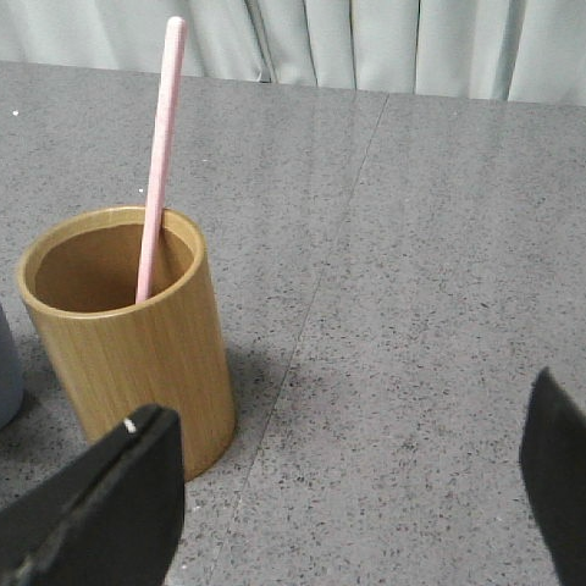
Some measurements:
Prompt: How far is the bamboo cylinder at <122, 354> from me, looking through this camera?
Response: 25.8 centimetres

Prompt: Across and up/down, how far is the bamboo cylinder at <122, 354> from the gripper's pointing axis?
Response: Left: 9.6 centimetres / down: 5.0 centimetres

